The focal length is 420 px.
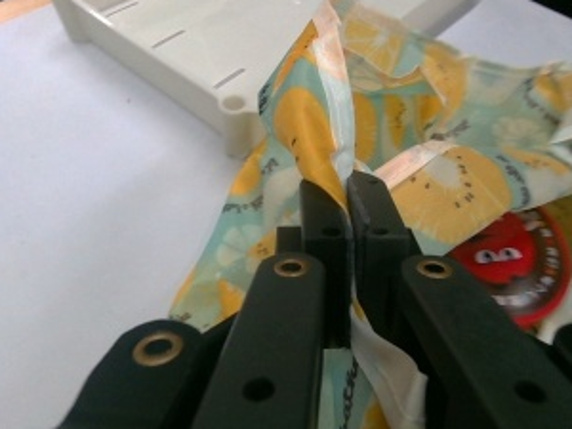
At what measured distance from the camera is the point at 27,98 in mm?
279

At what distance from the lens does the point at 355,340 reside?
86 millimetres

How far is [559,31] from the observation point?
0.36 metres

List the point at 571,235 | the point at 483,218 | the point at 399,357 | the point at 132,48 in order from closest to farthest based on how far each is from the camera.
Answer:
the point at 399,357 < the point at 483,218 < the point at 571,235 < the point at 132,48

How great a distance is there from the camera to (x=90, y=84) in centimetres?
28.9

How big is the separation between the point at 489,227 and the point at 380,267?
77 millimetres

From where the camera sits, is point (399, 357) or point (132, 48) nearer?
point (399, 357)

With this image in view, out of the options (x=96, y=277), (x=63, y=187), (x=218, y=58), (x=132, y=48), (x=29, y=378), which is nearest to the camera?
(x=29, y=378)

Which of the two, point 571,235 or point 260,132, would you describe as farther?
point 260,132

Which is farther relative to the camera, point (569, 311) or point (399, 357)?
point (569, 311)

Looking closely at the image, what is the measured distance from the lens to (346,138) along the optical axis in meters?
0.12

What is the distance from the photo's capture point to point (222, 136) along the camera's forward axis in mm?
271

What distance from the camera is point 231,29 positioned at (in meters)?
0.33

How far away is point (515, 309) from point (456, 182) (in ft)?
0.14

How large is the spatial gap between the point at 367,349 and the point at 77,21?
315 mm

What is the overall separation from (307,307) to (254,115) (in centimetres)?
17.9

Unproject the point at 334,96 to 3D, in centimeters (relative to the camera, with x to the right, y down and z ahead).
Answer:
(1.5, -3.6, 12.6)

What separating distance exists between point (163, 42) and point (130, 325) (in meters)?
0.21

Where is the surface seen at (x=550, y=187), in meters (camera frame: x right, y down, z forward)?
(0.095, -0.010, 0.142)

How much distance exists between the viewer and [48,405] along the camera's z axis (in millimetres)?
181

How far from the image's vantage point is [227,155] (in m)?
0.26

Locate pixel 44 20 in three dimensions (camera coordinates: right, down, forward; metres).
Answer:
(-0.184, -0.149, 0.326)

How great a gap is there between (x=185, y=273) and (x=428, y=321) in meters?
0.17
